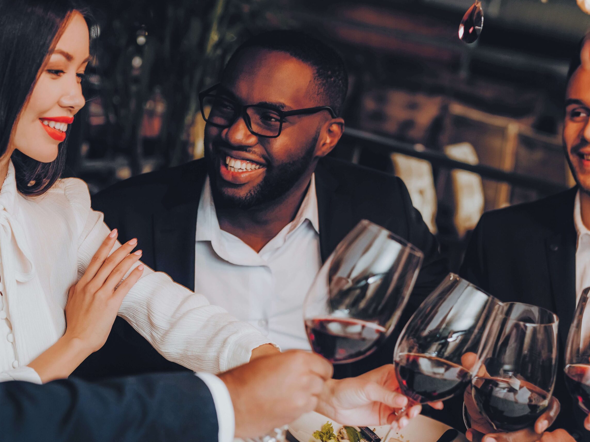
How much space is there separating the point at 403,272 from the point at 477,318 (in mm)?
149

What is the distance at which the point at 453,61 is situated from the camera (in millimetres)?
5749

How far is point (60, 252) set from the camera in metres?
1.36

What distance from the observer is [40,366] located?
1165 mm

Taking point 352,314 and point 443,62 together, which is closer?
point 352,314

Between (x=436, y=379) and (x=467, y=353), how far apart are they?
0.21 feet

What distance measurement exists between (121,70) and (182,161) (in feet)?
1.76

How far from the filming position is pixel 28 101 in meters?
1.15

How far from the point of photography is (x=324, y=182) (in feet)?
6.55

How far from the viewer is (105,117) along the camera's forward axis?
9.90ft

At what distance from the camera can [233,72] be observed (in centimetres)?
176

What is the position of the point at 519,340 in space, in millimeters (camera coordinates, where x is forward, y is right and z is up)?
(975, 356, -190)

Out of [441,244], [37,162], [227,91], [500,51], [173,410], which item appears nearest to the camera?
[173,410]

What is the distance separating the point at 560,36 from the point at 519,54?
359 millimetres

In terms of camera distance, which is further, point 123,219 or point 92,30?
point 123,219

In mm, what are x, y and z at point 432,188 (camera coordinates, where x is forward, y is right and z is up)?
(4154, 931, 221)

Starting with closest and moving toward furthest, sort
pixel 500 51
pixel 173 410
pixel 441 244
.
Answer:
1. pixel 173 410
2. pixel 441 244
3. pixel 500 51

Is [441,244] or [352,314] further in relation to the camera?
[441,244]

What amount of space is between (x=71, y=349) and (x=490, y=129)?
14.6 ft

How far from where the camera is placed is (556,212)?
1.82 meters

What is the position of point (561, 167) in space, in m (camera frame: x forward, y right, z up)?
(4.95, 2.15, 0.43)

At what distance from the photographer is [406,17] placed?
573 centimetres

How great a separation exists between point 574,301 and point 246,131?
1.01m
